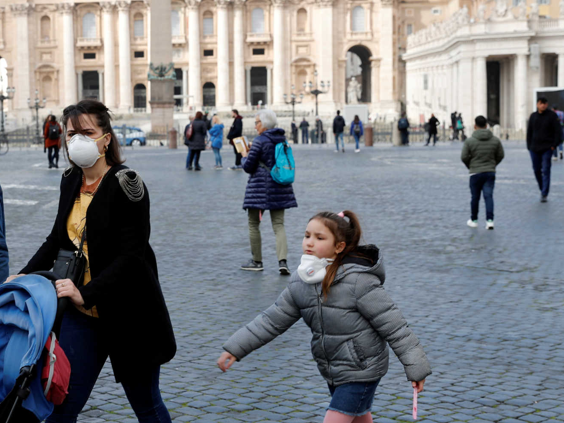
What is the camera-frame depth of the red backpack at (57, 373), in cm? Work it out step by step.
Edge pixels: (55, 334), (48, 400)
Actual size parallel to the image plane ~ 21.0 cm
Size in pixels = sqrt((55 - 48)**2 + (400 - 334)**2) = 66 px
Focal length ~ 1160 px
Depth = focal length * actual size / size in pixels = 1160 * 21.0 / 66 = 369.1 cm
